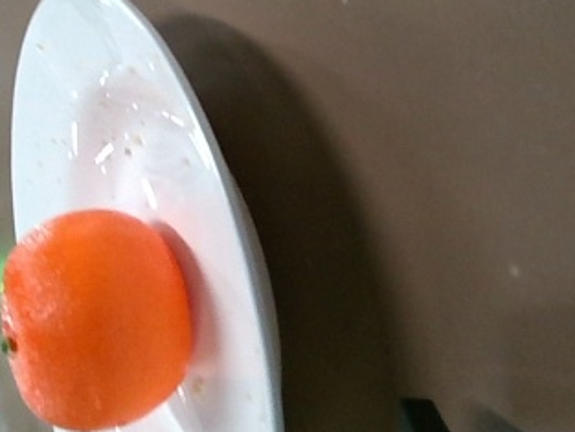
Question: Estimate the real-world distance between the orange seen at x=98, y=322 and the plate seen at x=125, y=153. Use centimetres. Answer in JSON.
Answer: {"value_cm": 7.6}

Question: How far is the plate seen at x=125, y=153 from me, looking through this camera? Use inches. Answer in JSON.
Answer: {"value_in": 10.9}

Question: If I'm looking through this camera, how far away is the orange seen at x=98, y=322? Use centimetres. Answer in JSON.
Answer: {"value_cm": 22.3}

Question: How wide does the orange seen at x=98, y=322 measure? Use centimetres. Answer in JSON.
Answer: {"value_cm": 6.2}

